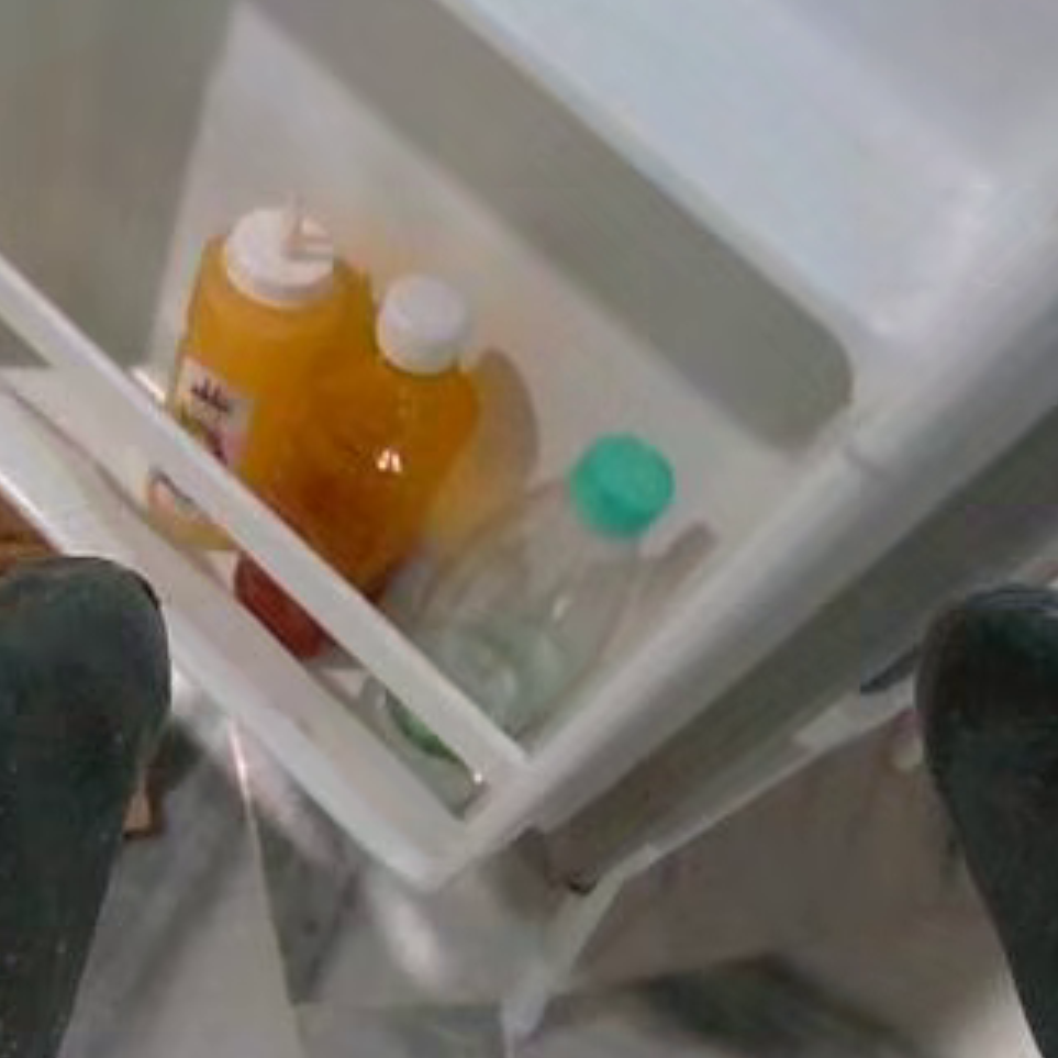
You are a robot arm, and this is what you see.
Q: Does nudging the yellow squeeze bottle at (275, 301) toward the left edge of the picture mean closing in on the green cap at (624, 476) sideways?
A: No
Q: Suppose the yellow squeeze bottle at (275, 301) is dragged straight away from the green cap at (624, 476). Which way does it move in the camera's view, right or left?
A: Left
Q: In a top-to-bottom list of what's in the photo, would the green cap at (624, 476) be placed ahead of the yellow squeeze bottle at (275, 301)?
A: No
